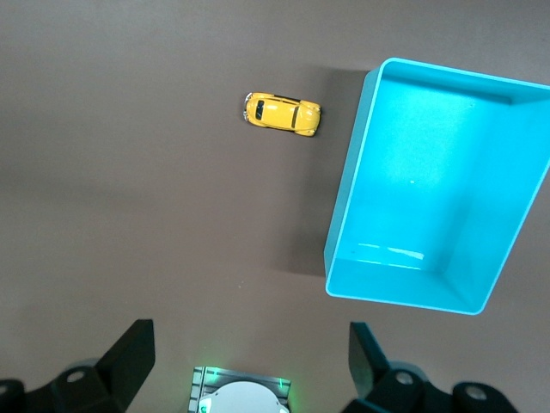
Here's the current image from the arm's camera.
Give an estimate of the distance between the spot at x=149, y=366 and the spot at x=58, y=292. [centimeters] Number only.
57.4
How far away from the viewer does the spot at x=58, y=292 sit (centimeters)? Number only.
60.0
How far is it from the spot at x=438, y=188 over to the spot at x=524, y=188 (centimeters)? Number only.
12.7
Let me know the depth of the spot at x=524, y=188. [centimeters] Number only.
41.5
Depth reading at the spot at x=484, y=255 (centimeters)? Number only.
47.1
